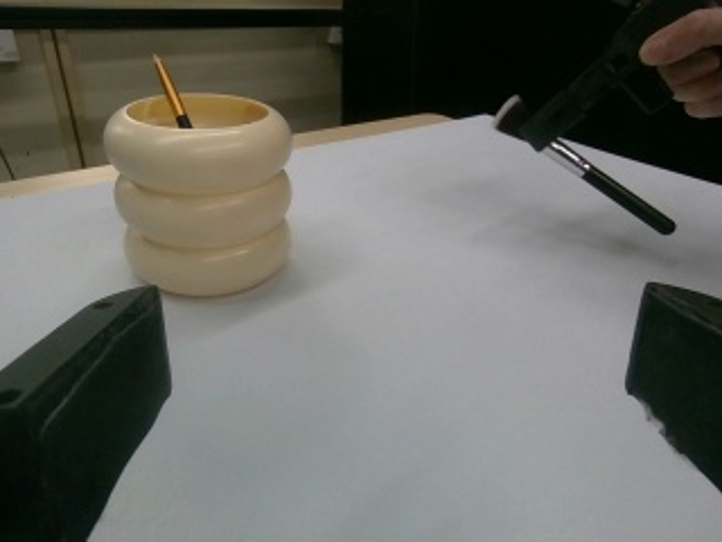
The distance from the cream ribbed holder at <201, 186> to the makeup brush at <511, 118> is 24 cm.
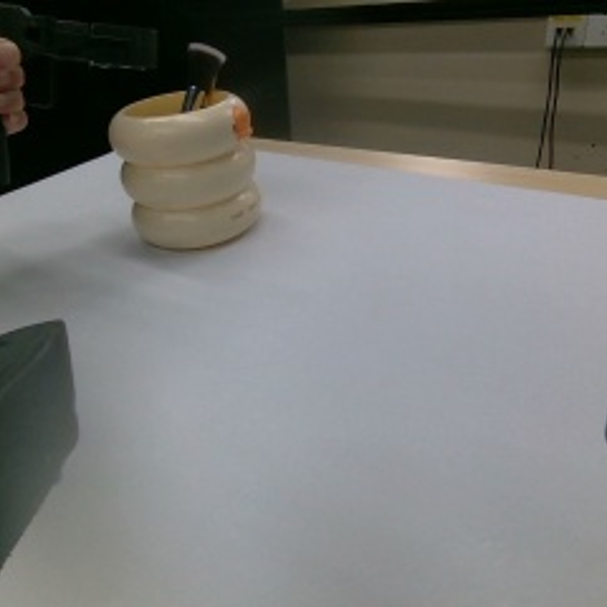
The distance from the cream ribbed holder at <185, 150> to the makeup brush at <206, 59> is 9 cm.
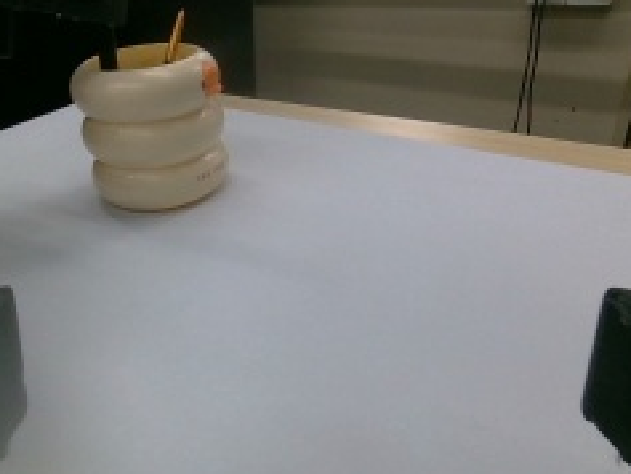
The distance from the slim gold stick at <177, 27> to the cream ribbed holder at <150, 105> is 9 cm.
